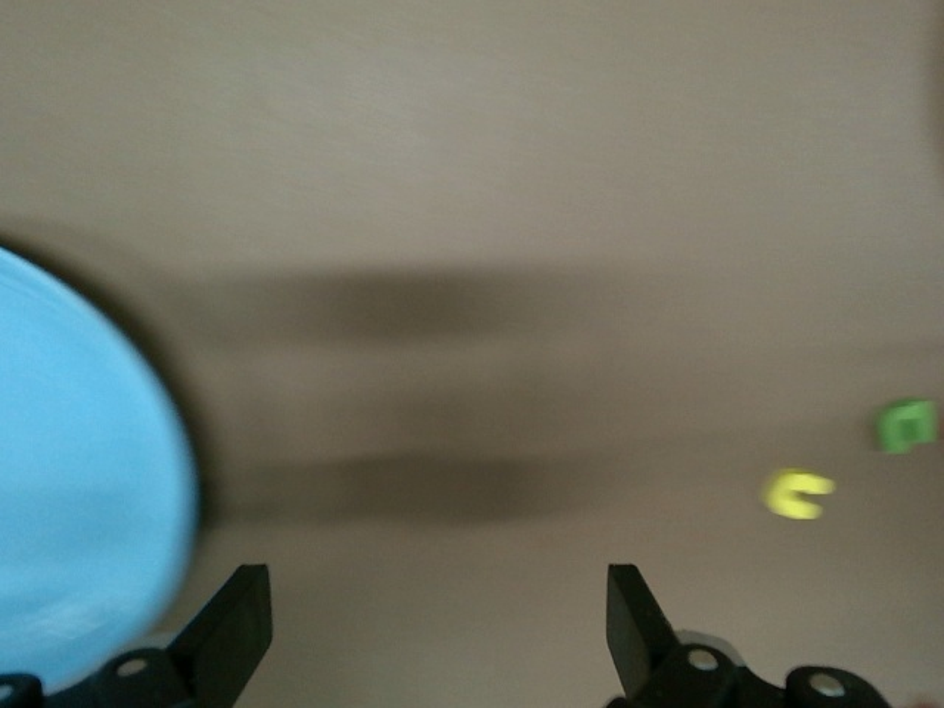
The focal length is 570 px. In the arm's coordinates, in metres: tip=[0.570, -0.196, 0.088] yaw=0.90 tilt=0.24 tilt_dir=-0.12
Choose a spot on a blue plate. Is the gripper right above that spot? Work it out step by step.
Blue plate: pixel (96, 460)
Where the gripper would land: (425, 440)
Error right in the picture: about -0.134 m
Error up in the picture: about 0.005 m (as if seen from straight overhead; perspective puts the point's pixel below the landing spot)
Picture right, in the arm's axes = (cos(yaw), sin(yaw)) = (cos(0.90), sin(0.90)) = (0.622, 0.783)
Picture up, in the arm's axes = (-sin(yaw), cos(yaw)) = (-0.783, 0.622)
Move = error right * picture right + error up * picture up = -0.134 * (0.622, 0.783) + 0.005 * (-0.783, 0.622) = (-0.087, -0.102) m
New position = tip + move = (0.570, -0.196) + (-0.087, -0.102) = (0.483, -0.298) m
Length of the move = sqrt((-0.087)^2 + (-0.102)^2) = 0.134 m
Lined up (within 0.02 m)? 0.134 >= 0.02, so no
